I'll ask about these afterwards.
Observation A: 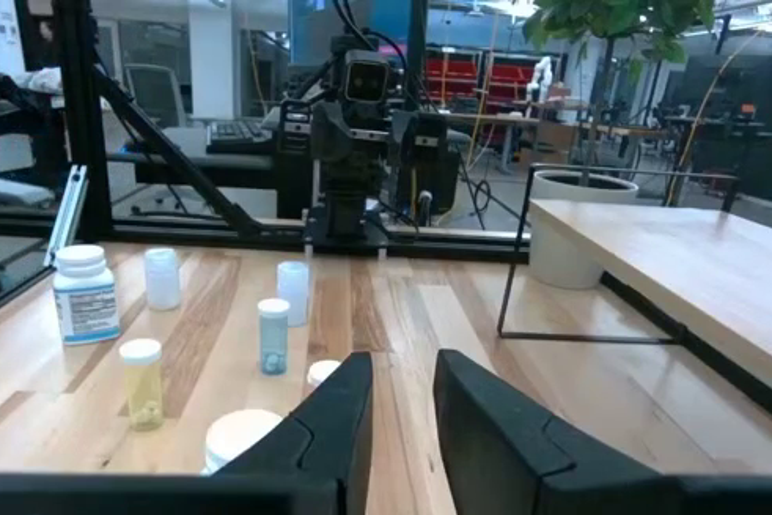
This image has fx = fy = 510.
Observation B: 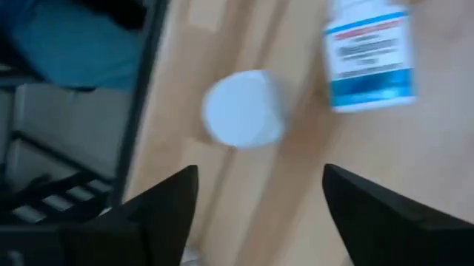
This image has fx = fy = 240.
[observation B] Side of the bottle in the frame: right.
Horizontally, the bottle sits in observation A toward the left.
